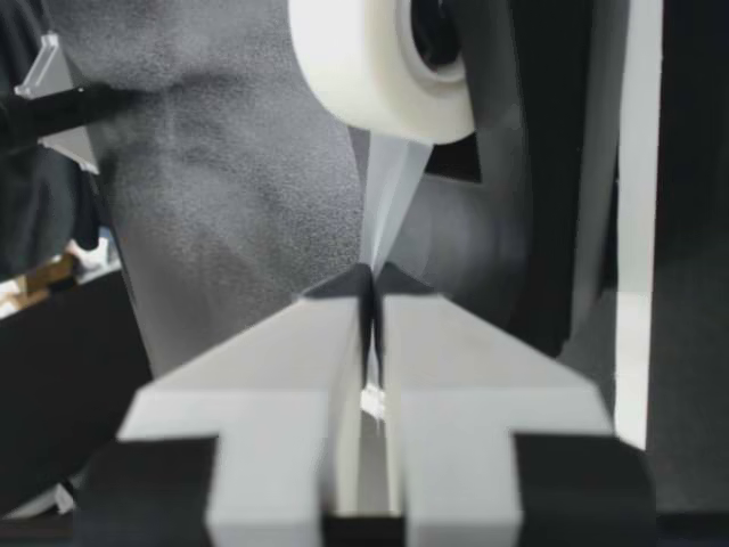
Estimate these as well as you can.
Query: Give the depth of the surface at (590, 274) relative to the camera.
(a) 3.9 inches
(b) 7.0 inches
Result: (b)
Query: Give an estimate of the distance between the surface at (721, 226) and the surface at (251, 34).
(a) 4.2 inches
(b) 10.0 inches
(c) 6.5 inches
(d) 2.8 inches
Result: (c)
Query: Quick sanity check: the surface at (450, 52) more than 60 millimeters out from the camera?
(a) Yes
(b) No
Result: (a)
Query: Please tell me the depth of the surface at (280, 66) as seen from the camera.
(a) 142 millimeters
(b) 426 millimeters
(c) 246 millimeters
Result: (c)
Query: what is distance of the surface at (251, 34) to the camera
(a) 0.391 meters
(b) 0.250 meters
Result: (b)
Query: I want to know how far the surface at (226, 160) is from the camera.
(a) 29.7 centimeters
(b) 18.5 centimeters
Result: (a)
